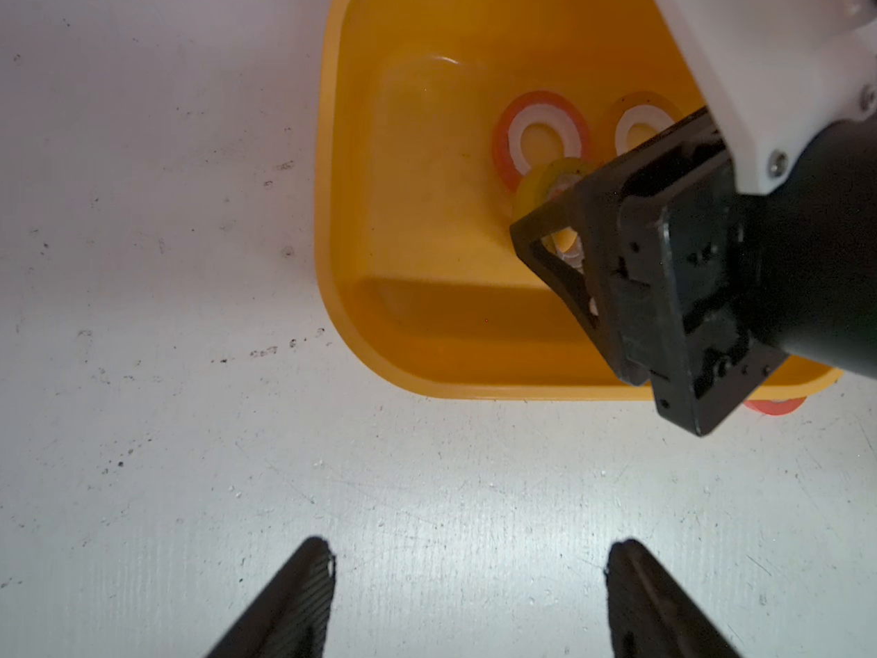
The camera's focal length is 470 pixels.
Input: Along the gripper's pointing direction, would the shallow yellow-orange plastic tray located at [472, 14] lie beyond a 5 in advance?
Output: Yes.
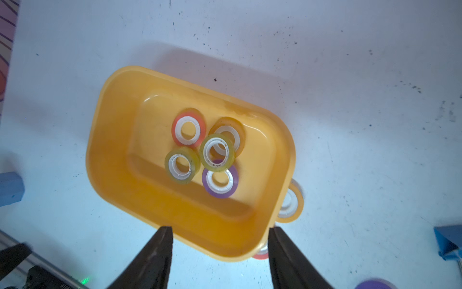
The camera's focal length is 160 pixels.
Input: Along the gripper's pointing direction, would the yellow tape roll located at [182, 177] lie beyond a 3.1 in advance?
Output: Yes.
